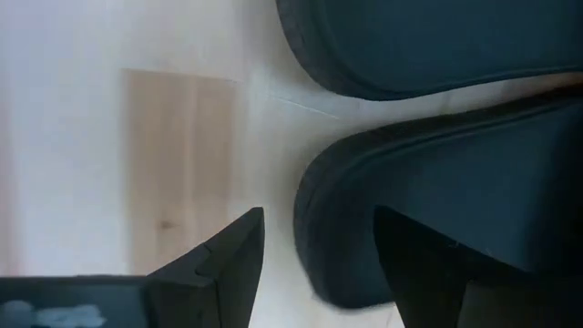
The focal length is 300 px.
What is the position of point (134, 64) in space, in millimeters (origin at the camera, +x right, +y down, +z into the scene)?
(-53, -34, 98)

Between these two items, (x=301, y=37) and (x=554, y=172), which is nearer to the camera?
(x=301, y=37)

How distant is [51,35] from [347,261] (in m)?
0.131

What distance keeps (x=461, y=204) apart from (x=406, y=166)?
0.037 metres

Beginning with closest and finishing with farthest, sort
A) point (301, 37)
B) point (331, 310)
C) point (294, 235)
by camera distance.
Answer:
point (301, 37) → point (294, 235) → point (331, 310)

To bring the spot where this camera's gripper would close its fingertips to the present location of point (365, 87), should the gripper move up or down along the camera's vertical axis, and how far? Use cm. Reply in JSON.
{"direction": "up", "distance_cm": 4.5}

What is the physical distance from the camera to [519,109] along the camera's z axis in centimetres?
12.9

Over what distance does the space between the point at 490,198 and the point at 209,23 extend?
0.454 ft

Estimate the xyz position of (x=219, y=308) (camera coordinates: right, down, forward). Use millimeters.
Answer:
(-15, 29, 60)

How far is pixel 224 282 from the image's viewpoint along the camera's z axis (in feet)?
0.204

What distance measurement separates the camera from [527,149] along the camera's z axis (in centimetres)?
13.1

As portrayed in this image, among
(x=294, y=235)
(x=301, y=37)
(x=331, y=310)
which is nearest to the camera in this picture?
(x=301, y=37)

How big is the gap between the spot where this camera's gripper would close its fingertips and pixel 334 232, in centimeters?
1.3

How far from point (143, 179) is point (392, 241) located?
0.089m

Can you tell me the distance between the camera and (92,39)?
0.308ft

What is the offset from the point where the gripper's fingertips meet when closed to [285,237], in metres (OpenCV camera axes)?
(-0.013, 0.013, 0.021)

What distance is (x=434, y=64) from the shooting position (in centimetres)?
10.3

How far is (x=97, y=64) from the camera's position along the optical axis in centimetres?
9.6

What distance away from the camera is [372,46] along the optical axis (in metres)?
0.095

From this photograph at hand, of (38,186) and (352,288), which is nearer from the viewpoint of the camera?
(38,186)

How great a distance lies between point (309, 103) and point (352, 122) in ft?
0.067

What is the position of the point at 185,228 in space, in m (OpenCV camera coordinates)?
(-0.043, 0.025, 0.118)

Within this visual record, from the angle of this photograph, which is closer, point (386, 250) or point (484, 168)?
point (386, 250)

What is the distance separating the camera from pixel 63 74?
95 mm

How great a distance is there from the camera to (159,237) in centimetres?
11.7

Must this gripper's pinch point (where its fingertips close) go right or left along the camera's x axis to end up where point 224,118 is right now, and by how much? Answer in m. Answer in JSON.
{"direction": "left", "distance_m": 0.036}

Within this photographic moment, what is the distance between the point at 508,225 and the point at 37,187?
0.651 ft
